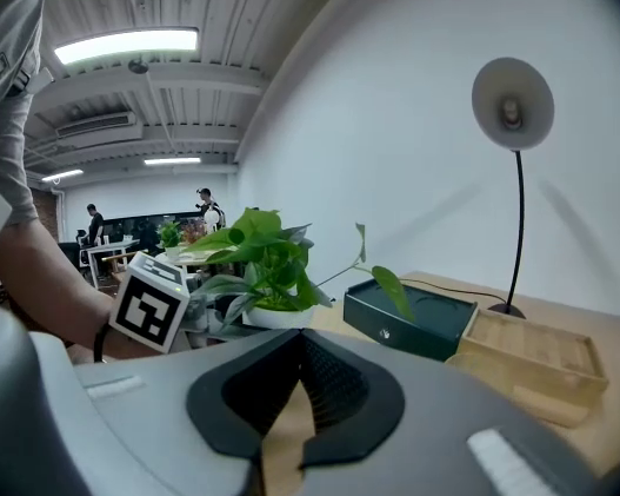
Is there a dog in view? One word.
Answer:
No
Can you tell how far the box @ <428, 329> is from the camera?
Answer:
0.8 ft
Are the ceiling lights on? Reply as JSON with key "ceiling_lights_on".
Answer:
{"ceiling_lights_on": true}
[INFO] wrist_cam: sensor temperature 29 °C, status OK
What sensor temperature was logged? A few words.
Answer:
29 °C
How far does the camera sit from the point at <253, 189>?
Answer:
9.3 ft
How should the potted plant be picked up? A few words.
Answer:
Gently, by its pot
